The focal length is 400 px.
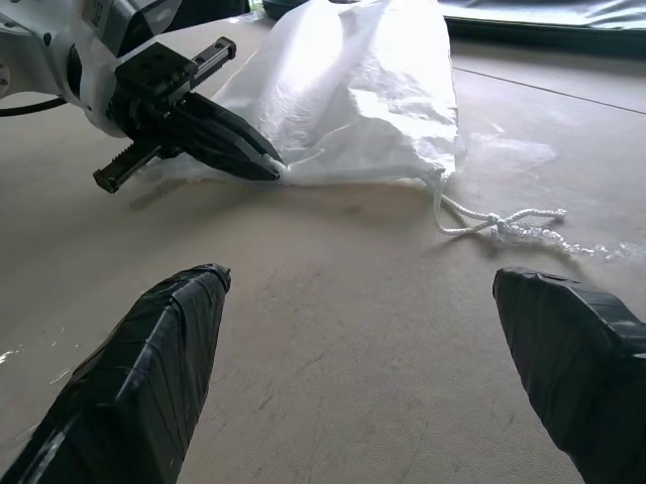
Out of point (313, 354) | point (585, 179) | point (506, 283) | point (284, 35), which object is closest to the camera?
point (506, 283)

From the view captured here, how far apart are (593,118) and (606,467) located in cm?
28.0

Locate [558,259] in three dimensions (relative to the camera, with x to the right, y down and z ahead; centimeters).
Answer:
(10.5, 0.8, 17.3)

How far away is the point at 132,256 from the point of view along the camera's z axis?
20.2 centimetres

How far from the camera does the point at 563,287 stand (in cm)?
7.4

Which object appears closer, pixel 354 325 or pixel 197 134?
pixel 354 325

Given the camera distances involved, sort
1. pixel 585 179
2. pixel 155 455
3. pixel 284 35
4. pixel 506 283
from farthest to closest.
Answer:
pixel 284 35 → pixel 585 179 → pixel 506 283 → pixel 155 455

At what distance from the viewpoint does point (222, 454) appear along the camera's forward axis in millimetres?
125

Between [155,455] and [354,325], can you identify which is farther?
[354,325]

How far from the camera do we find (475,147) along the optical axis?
25.4cm

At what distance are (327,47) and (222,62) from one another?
0.273ft

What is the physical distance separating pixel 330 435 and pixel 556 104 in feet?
0.951

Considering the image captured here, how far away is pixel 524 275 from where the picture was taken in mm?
88

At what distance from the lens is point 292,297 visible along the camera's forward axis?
17.2 centimetres

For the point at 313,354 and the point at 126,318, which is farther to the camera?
the point at 313,354

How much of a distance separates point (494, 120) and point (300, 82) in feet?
0.457

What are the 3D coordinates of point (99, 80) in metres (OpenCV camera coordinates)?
(-0.122, -0.091, 0.220)

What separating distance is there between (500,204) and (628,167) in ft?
0.276

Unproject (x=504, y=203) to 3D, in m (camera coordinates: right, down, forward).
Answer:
(0.096, -0.020, 0.206)

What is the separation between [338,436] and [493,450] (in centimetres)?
4.6

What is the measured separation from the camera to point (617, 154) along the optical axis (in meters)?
0.232

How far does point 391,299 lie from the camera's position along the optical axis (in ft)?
0.545

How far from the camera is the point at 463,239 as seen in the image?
0.188 meters
